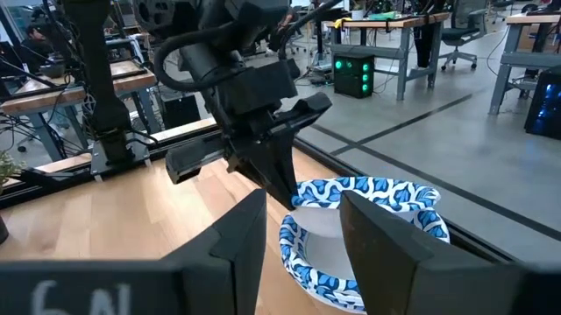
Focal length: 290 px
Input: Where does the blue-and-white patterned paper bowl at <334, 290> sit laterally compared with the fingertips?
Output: right by 4.0 centimetres
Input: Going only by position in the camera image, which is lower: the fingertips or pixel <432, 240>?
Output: pixel <432, 240>
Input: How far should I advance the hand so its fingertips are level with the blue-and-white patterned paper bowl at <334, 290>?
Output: 10.7 centimetres
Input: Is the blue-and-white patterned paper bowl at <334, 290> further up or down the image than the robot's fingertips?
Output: down
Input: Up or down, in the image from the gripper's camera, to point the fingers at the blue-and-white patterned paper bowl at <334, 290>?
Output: down
